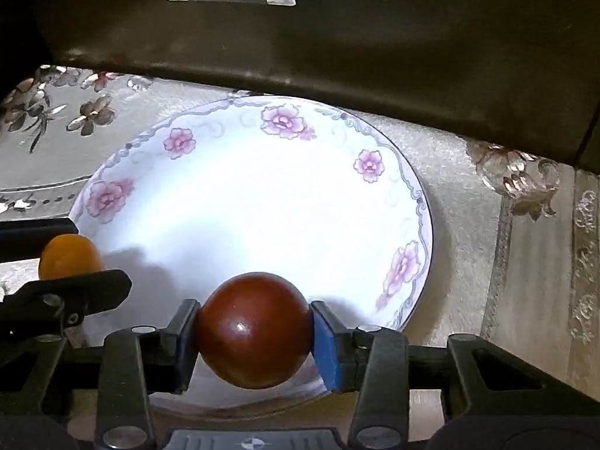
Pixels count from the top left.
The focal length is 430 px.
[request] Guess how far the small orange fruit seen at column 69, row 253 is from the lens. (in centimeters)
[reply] ~17.0 cm.
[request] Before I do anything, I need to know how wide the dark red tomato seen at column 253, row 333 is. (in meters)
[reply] ~0.036 m.
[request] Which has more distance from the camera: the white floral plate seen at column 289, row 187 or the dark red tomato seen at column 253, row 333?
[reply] The white floral plate.
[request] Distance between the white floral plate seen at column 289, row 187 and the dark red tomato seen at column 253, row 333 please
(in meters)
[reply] ~0.129 m.
